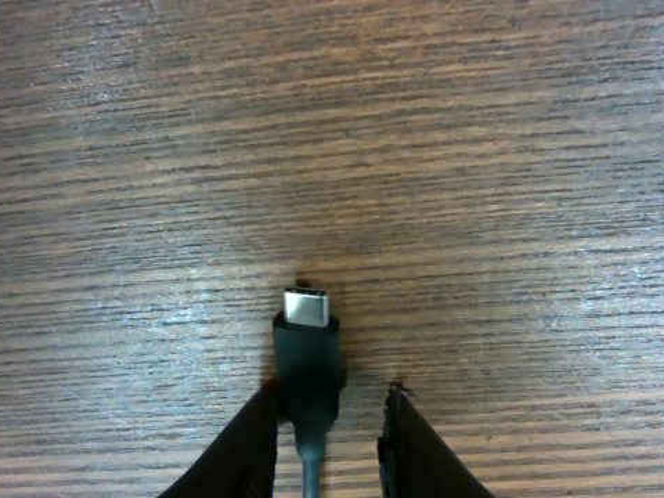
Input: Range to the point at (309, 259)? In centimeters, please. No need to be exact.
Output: 8
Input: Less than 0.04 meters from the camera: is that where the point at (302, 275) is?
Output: No
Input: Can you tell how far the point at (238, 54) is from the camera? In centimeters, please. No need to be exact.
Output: 7
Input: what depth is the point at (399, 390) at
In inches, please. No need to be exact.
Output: 4
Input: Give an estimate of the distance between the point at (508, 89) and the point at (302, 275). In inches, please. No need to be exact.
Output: 2
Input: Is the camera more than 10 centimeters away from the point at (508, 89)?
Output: No
